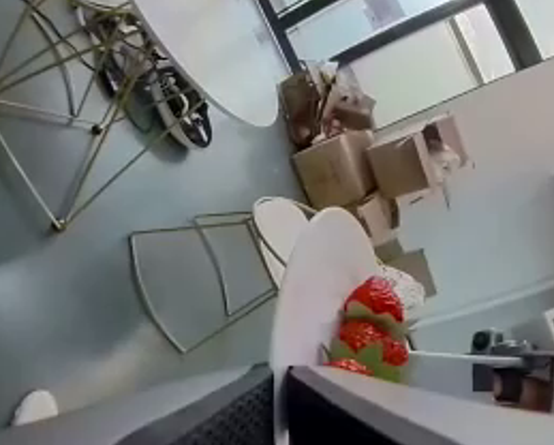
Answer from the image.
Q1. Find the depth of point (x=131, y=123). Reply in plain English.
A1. 4.0 feet, roughly.

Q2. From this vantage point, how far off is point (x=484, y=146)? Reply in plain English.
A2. About 10.2 feet from the camera.

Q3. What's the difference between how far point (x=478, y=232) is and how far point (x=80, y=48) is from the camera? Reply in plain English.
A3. I'd say 7.6 feet.

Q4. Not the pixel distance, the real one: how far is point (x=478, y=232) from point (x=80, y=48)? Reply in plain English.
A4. Straight line: 12.8 feet.

